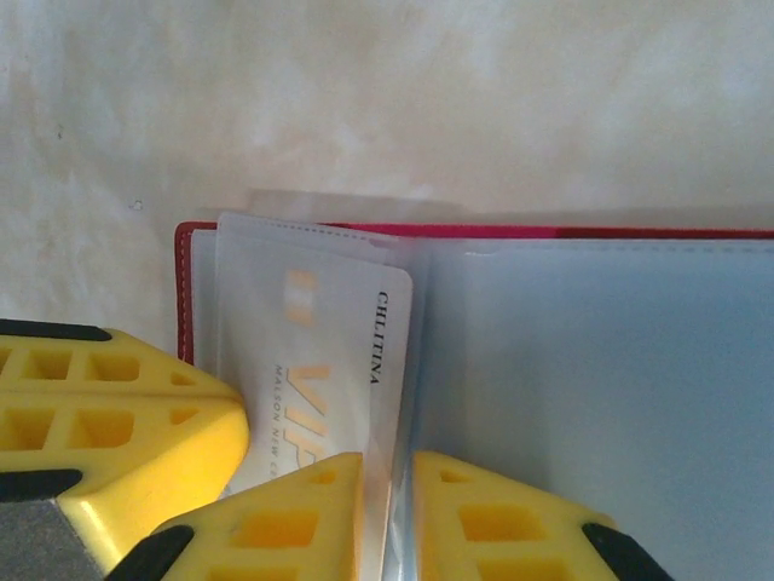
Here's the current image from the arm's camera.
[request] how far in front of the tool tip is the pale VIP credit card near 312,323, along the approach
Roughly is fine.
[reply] 0.02 m
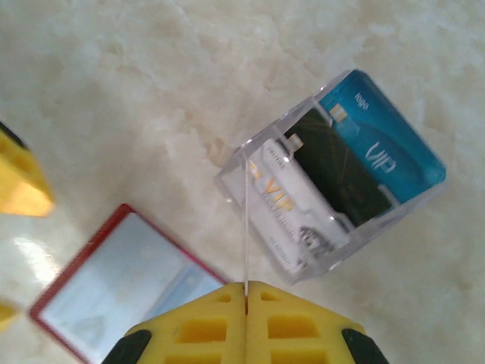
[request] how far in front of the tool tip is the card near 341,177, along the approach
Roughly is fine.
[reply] 0.12 m
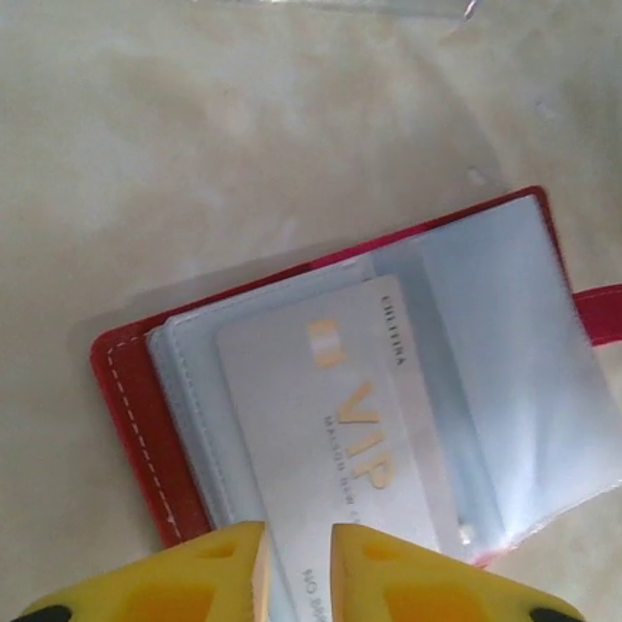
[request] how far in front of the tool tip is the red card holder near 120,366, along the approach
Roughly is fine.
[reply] 0.03 m
